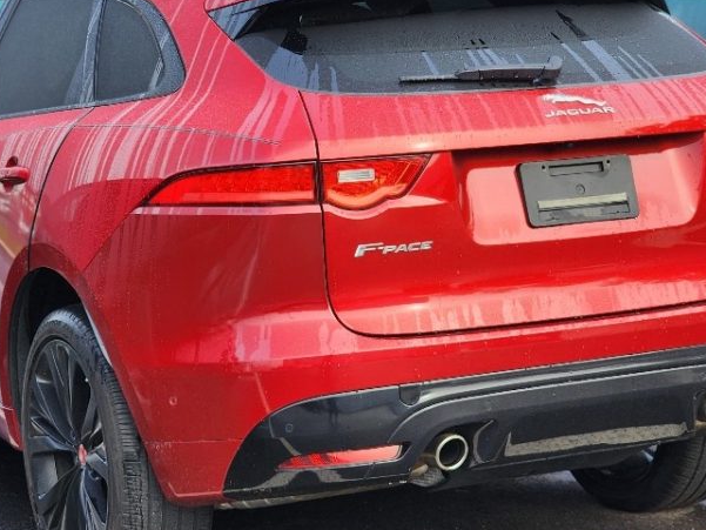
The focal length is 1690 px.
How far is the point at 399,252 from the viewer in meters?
4.10

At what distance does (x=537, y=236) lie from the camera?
4249 millimetres

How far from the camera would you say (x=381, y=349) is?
408 centimetres

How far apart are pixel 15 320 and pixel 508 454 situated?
1650 mm

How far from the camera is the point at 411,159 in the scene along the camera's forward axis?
13.5 feet

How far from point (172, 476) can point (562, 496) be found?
190cm

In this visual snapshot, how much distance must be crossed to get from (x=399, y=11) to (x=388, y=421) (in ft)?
3.54

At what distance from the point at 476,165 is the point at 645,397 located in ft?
2.47

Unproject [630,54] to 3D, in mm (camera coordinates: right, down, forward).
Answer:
(744, -565, 4570)

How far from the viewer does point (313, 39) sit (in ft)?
14.1

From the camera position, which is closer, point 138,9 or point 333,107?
point 333,107

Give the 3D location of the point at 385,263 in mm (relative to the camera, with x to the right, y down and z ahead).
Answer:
(80, -3, 4101)

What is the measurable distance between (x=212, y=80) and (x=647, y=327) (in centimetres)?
129

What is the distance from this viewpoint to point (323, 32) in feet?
14.1

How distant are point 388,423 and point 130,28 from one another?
1.51m

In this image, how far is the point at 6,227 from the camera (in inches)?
196

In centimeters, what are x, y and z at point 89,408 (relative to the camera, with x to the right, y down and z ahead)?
(-73, 40, 463)

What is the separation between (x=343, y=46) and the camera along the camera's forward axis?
4281 mm

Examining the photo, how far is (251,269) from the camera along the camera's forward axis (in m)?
4.08
